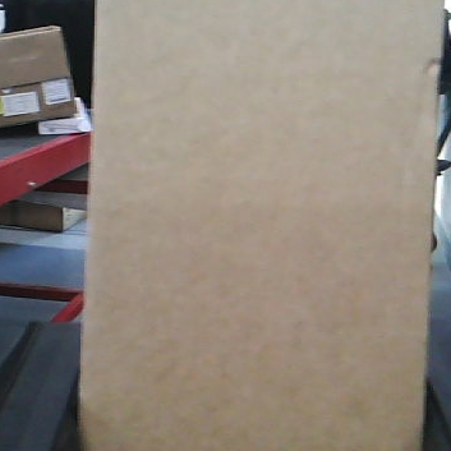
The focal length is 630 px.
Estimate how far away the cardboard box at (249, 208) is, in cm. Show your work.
Real span: about 4.4 cm
Edge pixels: (89, 201), (431, 217)
Apparent span = sqrt((431 - 89)^2 + (217 - 201)^2) = 342 px
Distance = focal length * real span / apparent span = 630 * 4.4 / 342 = 8.1 cm
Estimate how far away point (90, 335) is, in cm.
8.1
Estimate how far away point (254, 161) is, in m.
0.080
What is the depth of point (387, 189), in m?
0.079
